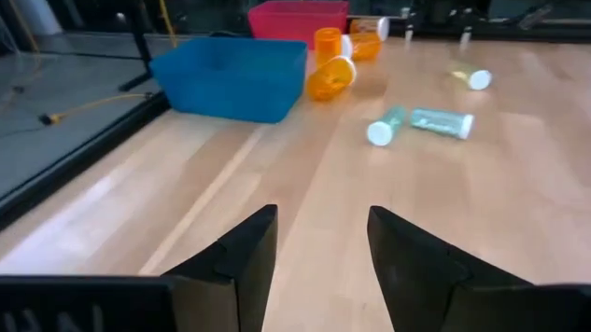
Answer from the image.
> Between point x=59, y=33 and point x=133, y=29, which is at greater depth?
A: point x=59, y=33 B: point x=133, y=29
A: point x=59, y=33
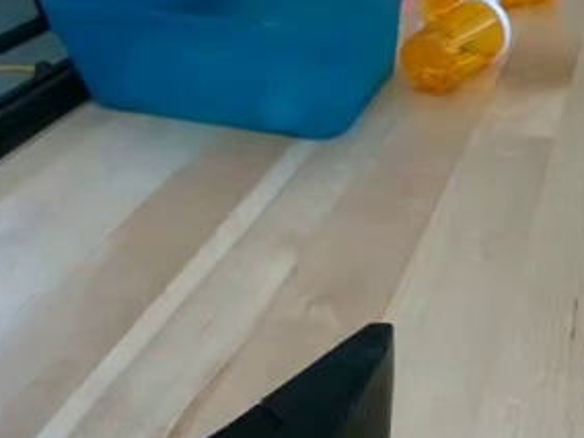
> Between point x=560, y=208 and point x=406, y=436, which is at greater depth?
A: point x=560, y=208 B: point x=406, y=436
A: point x=560, y=208
